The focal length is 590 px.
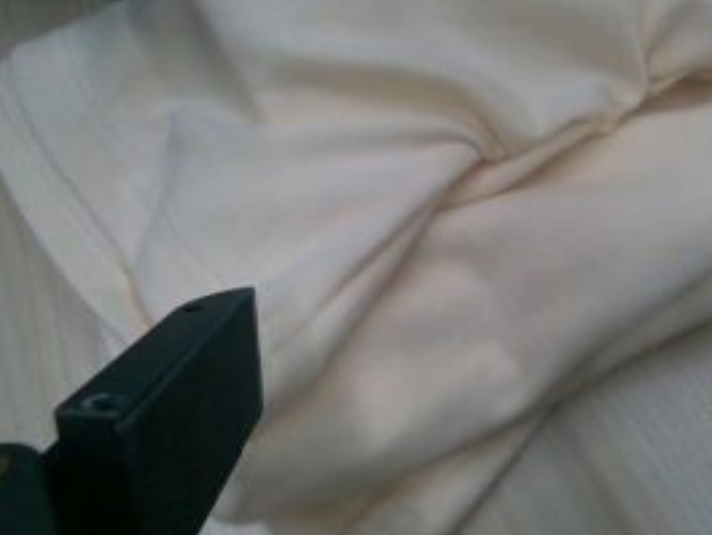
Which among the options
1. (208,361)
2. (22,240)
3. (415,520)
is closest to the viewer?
(208,361)

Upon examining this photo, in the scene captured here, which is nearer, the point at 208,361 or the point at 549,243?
the point at 208,361

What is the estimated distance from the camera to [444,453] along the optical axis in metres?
0.117

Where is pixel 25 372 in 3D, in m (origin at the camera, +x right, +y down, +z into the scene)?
(-0.083, 0.027, 0.159)

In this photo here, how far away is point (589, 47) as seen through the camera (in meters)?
0.111

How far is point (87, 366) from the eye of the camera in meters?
0.157

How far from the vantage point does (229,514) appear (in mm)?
98

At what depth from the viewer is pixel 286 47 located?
0.382 ft

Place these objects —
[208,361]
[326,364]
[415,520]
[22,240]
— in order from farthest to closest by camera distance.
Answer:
1. [22,240]
2. [415,520]
3. [326,364]
4. [208,361]

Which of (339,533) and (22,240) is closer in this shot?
(339,533)

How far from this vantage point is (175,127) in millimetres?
132

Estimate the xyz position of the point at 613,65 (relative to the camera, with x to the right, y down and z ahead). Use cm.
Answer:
(5.2, -4.1, 11.2)

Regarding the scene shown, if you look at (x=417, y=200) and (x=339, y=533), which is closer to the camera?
(x=417, y=200)

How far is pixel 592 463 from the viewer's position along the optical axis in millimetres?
121

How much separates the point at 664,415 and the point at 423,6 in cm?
10.2

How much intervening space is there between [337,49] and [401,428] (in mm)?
73

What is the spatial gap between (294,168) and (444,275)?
0.034m

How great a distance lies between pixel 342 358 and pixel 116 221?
0.200 ft

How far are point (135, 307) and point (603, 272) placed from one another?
0.091m

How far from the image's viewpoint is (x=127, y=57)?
14.4cm

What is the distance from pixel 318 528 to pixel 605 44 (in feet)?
0.377

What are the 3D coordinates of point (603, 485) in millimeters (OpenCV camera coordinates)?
(53, 47, 118)

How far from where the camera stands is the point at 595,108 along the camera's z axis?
0.362ft
